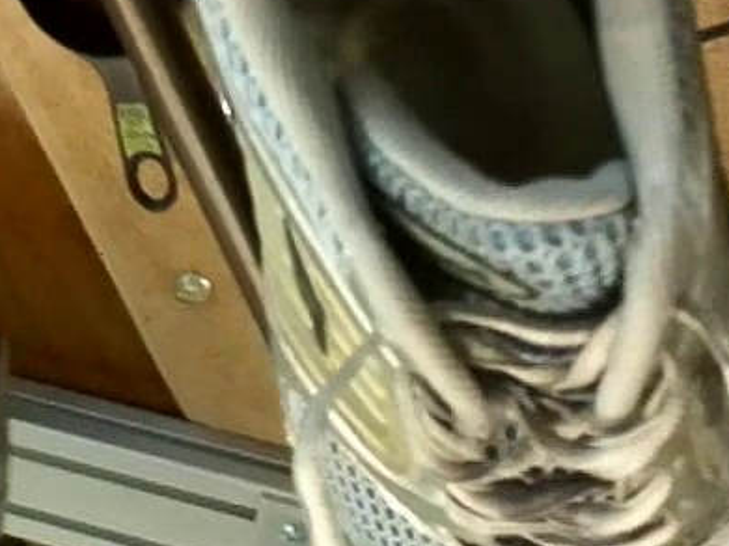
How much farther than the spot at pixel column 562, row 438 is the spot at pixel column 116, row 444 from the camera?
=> 52.1 cm
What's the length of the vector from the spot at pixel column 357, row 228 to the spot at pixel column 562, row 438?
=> 4.3 cm
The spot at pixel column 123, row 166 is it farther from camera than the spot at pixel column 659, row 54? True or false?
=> true
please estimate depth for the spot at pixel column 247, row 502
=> 72.1 cm
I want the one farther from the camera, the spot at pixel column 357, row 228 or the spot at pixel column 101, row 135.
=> the spot at pixel column 101, row 135
